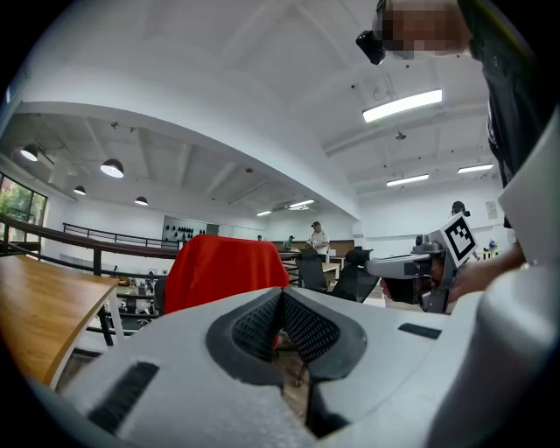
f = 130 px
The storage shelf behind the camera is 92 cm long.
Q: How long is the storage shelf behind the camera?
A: 92 cm
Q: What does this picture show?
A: It's a fisheye view of a large white indoor workspace, with a gripper in the foreground, something draped in red, a wooden table and a person standing in the background.
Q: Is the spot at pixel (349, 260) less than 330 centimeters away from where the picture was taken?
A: Yep
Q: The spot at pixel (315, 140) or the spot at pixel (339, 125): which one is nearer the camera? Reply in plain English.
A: The spot at pixel (339, 125) is nearer.
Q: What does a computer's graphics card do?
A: It processes and produces the images shown on the screen.
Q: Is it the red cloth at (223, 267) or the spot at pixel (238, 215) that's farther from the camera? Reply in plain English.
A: It's the spot at pixel (238, 215).
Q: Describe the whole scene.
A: A gripper with dark, textured fingers reaches into a bright, white-walled room with lights on the ceiling. A wooden table is on the left, a red covering hangs over something near the middle, and dark chairs stand further back. Someone is standing in the background, and on the right another person is partly visible beside a device with a black-and-white square marker.
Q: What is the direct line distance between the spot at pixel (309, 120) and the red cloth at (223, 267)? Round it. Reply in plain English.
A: Somewhere around 331 centimeters.
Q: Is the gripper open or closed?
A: It looks open.
